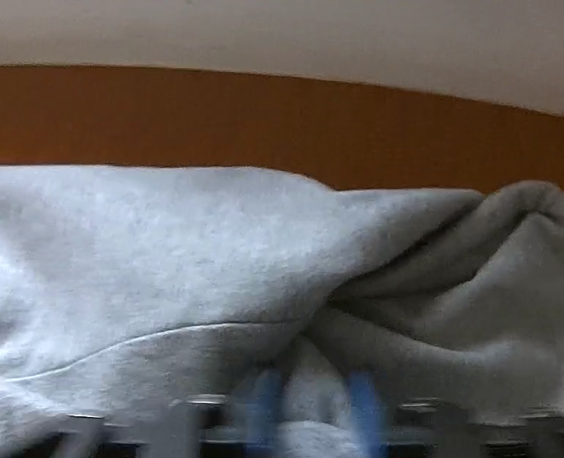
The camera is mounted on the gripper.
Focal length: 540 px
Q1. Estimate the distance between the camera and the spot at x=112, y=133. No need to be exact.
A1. Measured from the camera, the spot at x=112, y=133 is 275 millimetres away.

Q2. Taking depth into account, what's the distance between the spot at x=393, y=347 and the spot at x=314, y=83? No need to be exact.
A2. Taking depth into account, the spot at x=393, y=347 and the spot at x=314, y=83 are 181 millimetres apart.

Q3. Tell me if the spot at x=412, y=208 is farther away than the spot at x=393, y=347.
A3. Yes.

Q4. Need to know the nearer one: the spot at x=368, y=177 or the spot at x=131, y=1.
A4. Of the spot at x=368, y=177 and the spot at x=131, y=1, the lower depth value goes to the spot at x=368, y=177.

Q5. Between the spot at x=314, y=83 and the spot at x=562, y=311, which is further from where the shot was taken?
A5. Between the spot at x=562, y=311 and the spot at x=314, y=83, the greater distance from the camera belongs to the spot at x=314, y=83.

